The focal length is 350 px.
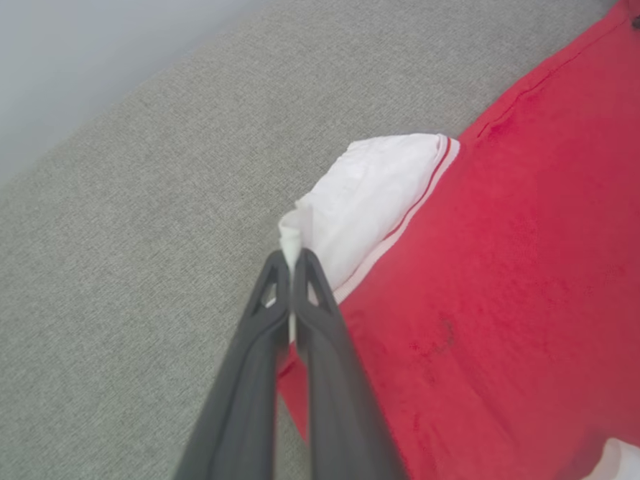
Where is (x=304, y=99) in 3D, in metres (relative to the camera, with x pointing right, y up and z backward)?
(-0.012, 0.108, -0.267)

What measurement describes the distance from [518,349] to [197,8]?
510mm

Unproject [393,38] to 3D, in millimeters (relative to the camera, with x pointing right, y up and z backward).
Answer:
(60, 167, -287)

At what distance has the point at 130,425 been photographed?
0.193 metres

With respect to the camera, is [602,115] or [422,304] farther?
[602,115]

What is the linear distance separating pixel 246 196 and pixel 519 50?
243mm

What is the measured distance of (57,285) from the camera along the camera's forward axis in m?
0.224

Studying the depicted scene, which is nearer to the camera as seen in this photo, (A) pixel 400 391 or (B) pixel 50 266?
(A) pixel 400 391

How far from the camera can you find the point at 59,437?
0.192 metres

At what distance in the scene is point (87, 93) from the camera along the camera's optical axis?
0.419 meters

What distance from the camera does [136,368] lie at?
203mm

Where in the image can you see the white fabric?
(350, 203)

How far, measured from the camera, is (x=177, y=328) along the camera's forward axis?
210mm

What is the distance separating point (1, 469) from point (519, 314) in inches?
12.23

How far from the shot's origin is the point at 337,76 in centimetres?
27.4

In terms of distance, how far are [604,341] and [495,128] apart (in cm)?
14.9

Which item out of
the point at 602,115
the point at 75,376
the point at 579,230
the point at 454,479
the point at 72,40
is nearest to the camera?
the point at 454,479

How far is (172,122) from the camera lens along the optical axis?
10.61 inches
